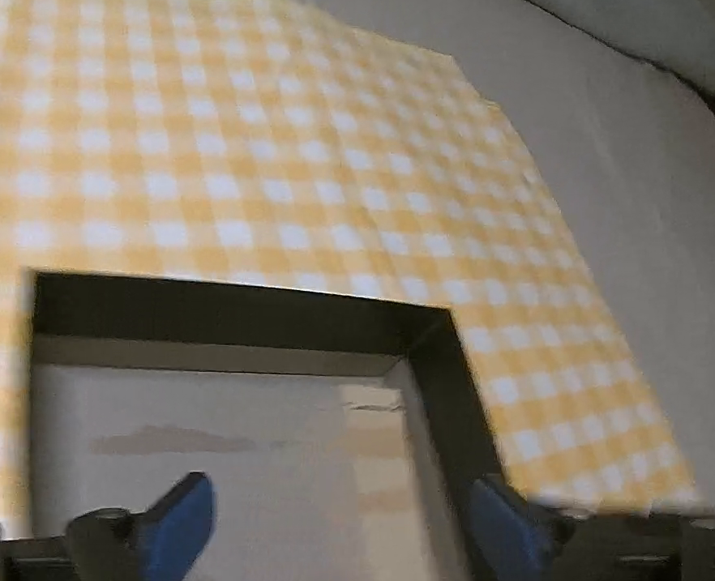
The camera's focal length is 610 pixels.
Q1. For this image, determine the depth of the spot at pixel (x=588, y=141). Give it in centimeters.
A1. roughly 74.0cm

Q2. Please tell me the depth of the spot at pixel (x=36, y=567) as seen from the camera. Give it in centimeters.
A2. roughly 8.0cm

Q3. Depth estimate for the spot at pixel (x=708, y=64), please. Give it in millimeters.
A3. roughly 1211mm

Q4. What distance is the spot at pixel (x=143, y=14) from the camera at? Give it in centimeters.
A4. roughly 44.4cm

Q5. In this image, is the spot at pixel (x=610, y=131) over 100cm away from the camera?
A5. no

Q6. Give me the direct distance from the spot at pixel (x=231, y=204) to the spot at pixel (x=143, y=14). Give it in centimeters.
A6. roughly 22.0cm

